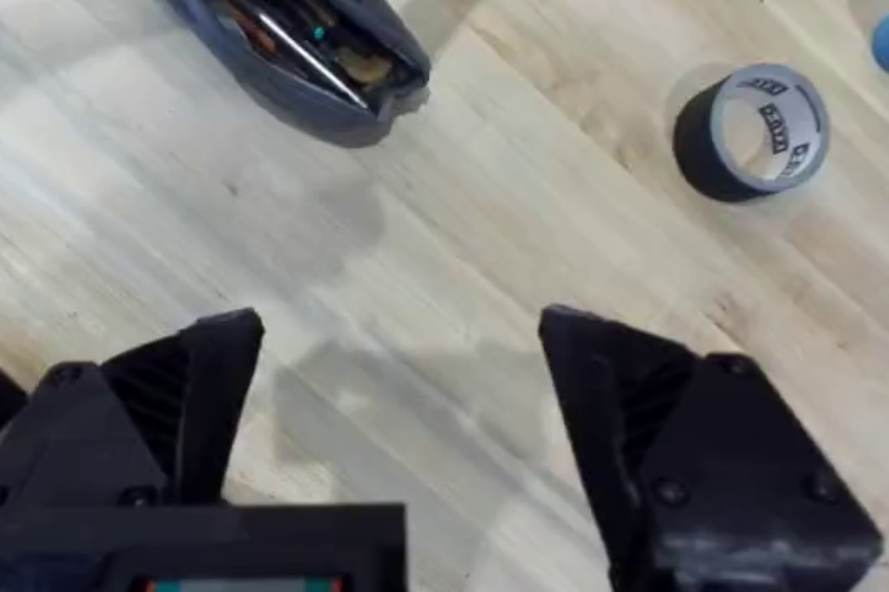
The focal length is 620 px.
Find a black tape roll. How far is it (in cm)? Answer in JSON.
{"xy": [771, 88], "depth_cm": 45.9}
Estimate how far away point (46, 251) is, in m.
0.43
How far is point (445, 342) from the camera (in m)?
0.46
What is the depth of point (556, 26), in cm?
47.6
